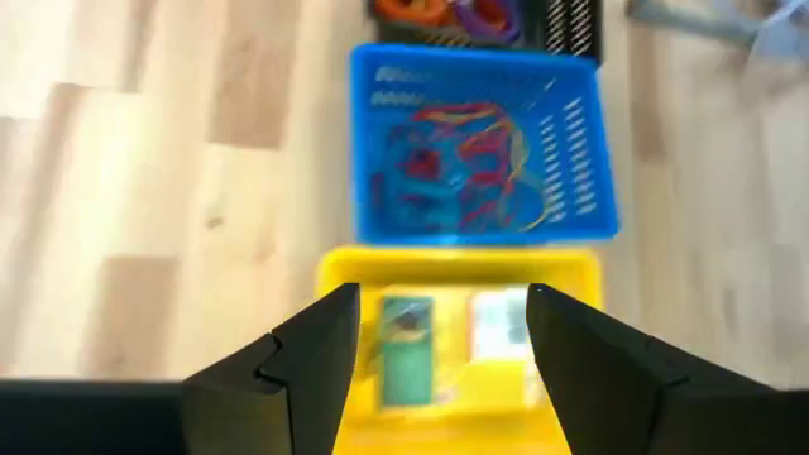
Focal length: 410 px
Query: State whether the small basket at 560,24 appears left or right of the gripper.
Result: right
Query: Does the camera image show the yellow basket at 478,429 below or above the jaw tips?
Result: below
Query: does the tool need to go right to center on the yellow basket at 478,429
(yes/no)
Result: yes
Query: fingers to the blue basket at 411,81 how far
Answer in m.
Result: 0.182 meters
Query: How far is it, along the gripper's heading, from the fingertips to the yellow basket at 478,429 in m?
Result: 0.083 meters
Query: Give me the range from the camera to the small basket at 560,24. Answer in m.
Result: 0.299 meters
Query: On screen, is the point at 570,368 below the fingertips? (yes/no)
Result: yes
